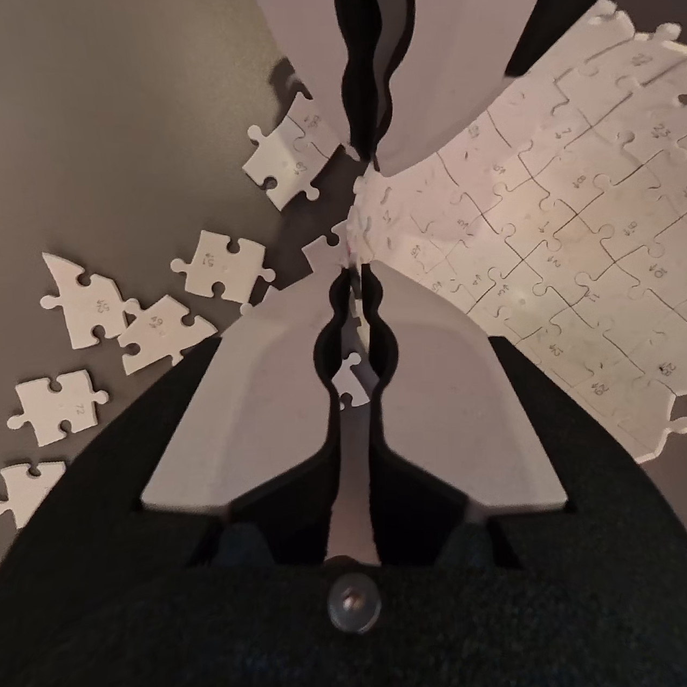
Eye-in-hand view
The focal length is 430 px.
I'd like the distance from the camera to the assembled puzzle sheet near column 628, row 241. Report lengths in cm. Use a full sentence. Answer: Measured from the camera, the assembled puzzle sheet near column 628, row 241 is 15.6 centimetres away.
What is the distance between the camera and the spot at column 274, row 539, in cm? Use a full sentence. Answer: The distance between the lens and the spot at column 274, row 539 is 7.5 centimetres.
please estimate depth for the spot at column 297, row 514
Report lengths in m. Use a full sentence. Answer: Relative to the camera, the spot at column 297, row 514 sits at a depth of 0.074 metres.
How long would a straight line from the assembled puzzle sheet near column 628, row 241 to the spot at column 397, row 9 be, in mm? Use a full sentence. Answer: distance from the assembled puzzle sheet near column 628, row 241 to the spot at column 397, row 9 is roughly 130 millimetres
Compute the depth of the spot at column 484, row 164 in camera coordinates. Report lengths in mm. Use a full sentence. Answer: The spot at column 484, row 164 has a depth from the camera of 161 millimetres.
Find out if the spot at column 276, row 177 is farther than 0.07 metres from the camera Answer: yes
